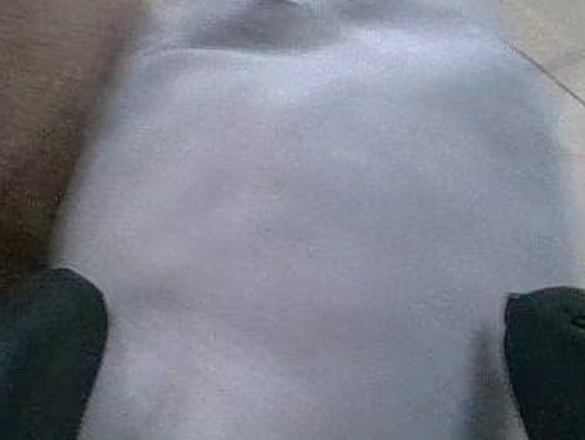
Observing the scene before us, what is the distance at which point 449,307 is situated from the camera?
114mm

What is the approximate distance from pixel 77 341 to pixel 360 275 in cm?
4.4

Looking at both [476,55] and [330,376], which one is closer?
[330,376]

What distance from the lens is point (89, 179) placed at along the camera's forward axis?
13.0 centimetres

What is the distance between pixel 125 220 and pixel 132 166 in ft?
0.043

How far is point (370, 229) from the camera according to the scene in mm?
117

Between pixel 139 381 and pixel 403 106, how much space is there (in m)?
0.072

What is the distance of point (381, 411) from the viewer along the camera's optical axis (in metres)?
0.100

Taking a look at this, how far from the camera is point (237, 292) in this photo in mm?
108

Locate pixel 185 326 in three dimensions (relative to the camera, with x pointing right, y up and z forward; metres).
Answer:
(-0.017, -0.016, 0.106)

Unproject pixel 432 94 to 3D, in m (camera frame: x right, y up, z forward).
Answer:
(0.027, 0.024, 0.138)

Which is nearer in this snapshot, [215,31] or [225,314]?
[225,314]

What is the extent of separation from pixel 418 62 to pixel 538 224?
1.57 inches

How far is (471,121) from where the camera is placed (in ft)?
0.451

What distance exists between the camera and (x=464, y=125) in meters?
0.137

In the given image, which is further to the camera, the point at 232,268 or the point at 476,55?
the point at 476,55

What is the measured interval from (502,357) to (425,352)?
14mm

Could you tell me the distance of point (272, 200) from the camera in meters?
0.115

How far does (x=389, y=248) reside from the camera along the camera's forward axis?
0.115 metres

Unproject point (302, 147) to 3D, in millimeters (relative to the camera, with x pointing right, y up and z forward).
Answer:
(2, 12, 122)
